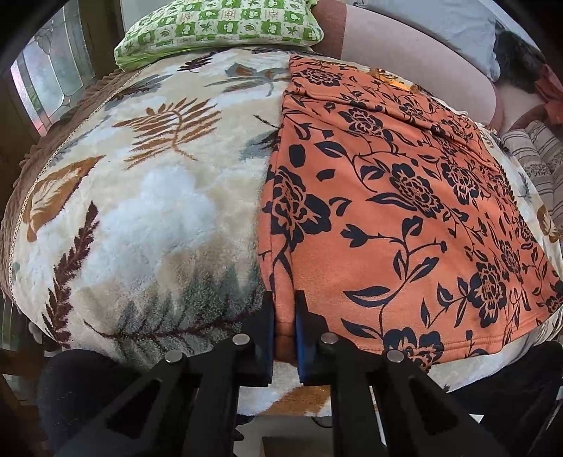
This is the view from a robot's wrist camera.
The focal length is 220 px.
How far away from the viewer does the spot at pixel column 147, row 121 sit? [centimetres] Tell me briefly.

Looking through the camera, the spot at pixel column 147, row 121 is about 21.3 cm away.

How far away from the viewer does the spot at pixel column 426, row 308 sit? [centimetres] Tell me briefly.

Looking through the camera, the spot at pixel column 426, row 308 is about 13.1 cm away.

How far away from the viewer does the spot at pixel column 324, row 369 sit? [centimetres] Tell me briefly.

Looking through the camera, the spot at pixel column 324, row 369 is about 6.5 cm away.

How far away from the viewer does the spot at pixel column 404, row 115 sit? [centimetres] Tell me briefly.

Looking through the camera, the spot at pixel column 404, row 115 is about 25.5 cm away.

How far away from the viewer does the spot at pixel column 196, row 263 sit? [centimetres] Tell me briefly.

Looking through the camera, the spot at pixel column 196, row 263 is about 13.9 cm away.

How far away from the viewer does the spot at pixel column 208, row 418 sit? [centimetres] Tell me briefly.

Looking through the camera, the spot at pixel column 208, row 418 is about 4.1 cm away.

